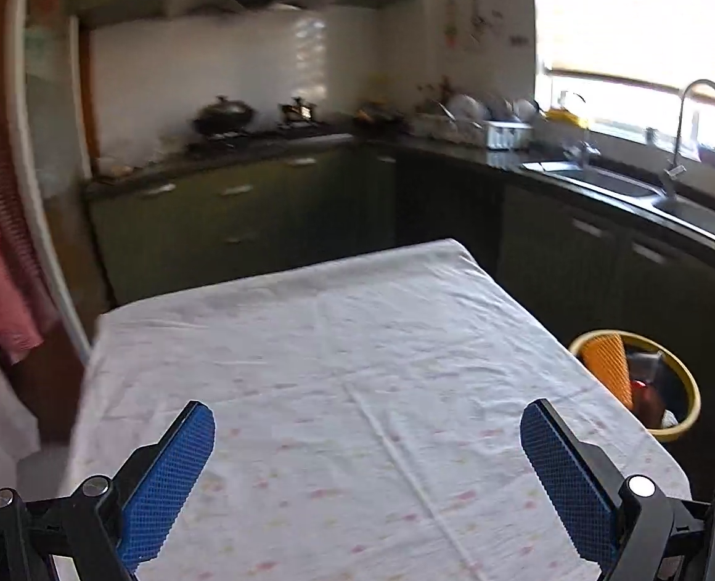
Which is the more faraway one, the tablecloth at (367,419) or the spot at (122,277)?
the spot at (122,277)
In this image, is the spot at (582,319) over 200 cm away from the camera? Return a boolean.
false
Tell me if the spot at (40,341) is beyond 190 cm from the camera. Return a boolean.
false
The spot at (214,267) further away than the spot at (281,297)? Return a boolean.
true
